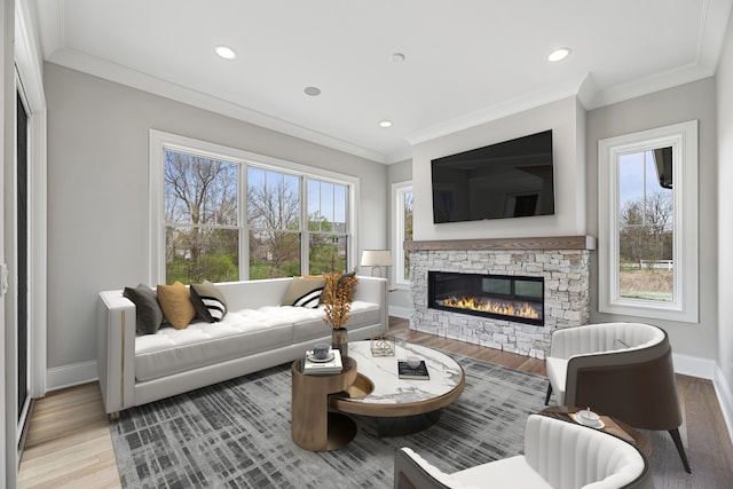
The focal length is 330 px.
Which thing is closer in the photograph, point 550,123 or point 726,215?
point 726,215

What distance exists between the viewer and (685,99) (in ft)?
9.96

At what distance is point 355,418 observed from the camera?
222 centimetres

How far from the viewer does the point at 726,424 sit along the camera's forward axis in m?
2.14

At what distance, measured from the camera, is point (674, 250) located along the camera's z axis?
3.15 meters

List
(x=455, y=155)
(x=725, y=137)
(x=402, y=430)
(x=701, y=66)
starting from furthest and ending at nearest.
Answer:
(x=455, y=155), (x=701, y=66), (x=725, y=137), (x=402, y=430)

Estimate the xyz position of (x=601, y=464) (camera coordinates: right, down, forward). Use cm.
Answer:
(67, 63, 94)

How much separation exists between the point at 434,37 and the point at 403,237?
3446 mm

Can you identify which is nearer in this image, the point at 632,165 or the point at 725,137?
the point at 725,137

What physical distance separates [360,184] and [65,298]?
377 centimetres

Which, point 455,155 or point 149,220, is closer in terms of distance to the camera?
point 149,220

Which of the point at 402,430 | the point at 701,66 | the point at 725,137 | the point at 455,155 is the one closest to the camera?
the point at 402,430

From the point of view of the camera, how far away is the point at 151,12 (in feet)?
7.57

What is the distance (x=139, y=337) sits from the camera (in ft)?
8.30

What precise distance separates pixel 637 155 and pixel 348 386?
3622mm

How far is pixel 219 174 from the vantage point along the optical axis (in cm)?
380

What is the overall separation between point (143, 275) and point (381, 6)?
306 cm

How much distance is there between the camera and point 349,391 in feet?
6.91

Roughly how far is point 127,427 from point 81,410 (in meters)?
0.55

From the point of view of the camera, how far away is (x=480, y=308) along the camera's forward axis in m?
4.10

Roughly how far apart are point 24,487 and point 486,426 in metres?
2.46

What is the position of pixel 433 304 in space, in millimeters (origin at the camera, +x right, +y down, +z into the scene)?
(908, 807, 4488)

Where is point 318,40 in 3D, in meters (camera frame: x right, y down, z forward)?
(-0.38, -1.61, 2.62)
